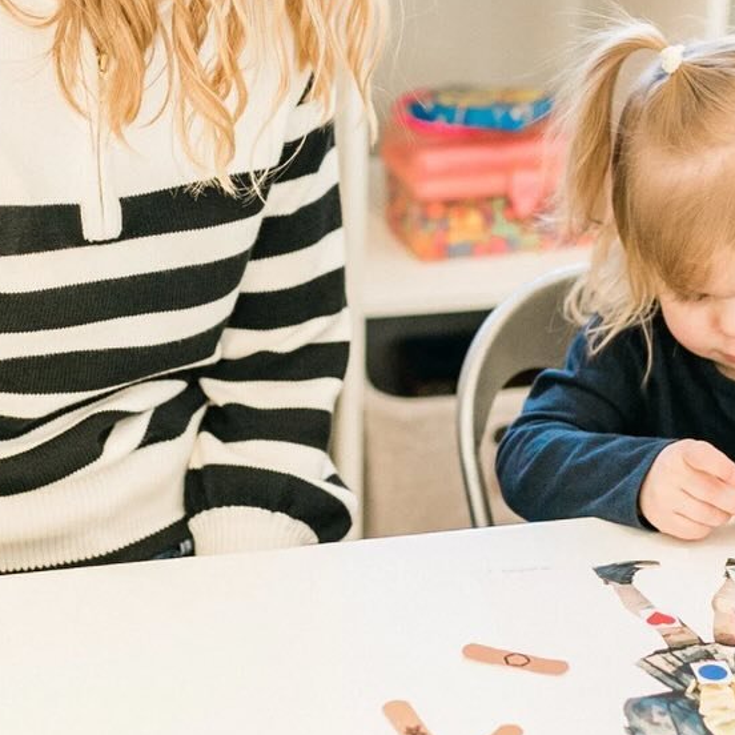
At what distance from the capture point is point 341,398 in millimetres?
1670

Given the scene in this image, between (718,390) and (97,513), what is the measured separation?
1.47 ft

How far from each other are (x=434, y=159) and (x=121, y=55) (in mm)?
757

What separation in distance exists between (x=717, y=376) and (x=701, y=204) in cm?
18

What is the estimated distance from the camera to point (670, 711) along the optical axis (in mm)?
879

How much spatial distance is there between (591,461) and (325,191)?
1.02 ft

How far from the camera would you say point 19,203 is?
110 cm

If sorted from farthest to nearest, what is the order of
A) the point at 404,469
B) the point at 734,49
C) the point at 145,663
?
the point at 404,469 → the point at 734,49 → the point at 145,663

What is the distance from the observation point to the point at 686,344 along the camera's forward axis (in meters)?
1.18

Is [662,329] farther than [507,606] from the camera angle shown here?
Yes

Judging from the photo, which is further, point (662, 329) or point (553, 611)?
point (662, 329)

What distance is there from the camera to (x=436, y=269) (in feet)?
5.75

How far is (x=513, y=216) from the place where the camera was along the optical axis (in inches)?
70.8

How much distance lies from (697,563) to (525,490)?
17 centimetres

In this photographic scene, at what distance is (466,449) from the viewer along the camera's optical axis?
128 centimetres

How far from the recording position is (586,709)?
884mm

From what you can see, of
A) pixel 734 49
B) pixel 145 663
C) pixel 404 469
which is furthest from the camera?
pixel 404 469

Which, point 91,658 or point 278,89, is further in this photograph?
point 278,89

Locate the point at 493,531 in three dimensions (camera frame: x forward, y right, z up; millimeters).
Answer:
(1052, 76, -99)

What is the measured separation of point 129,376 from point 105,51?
0.86ft

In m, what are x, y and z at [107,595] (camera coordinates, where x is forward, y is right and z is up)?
(0.98, -0.14, -0.13)

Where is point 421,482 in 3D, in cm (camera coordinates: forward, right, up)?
(181, 6, -12)

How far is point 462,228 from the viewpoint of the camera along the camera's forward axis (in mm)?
1771
